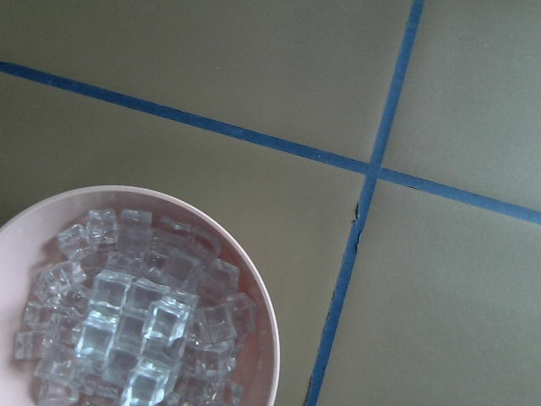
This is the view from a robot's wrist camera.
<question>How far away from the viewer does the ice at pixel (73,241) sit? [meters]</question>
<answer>Close to 0.279 meters.</answer>
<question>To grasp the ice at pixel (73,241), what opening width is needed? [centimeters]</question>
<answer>It's about 2.3 centimeters across.</answer>
